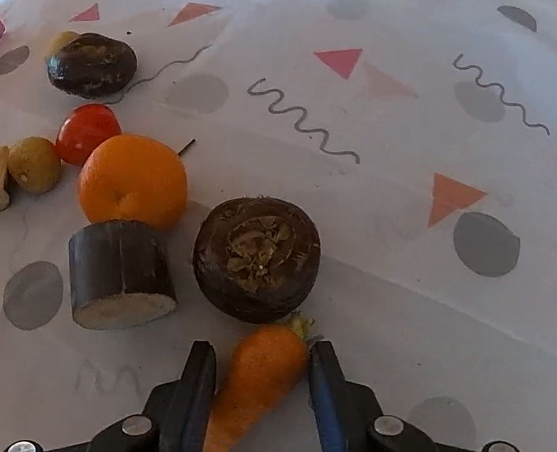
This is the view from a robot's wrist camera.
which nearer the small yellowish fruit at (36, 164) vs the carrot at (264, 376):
The carrot.
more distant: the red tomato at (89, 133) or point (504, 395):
The red tomato at (89, 133).
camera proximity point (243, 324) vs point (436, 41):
Point (243, 324).
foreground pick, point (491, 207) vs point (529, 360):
Point (529, 360).
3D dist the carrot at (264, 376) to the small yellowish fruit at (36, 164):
5.1 inches.
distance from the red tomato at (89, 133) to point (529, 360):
7.9 inches.
